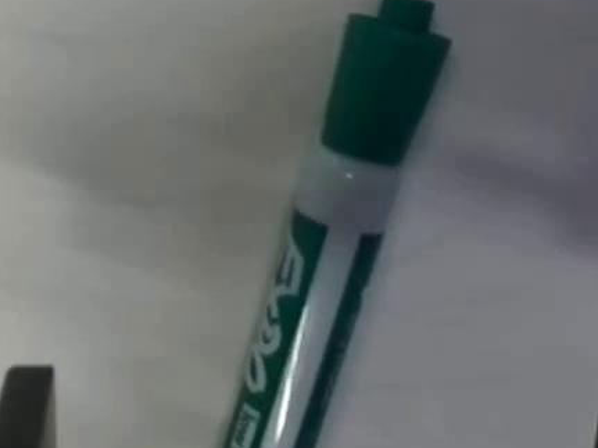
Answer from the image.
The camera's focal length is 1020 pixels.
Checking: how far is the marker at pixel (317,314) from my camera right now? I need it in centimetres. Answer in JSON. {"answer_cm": 19.7}
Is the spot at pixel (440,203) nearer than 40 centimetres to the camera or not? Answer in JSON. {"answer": true}
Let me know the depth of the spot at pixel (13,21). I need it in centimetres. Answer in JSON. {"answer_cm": 17.9}
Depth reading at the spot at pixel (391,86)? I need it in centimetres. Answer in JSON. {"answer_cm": 18.6}
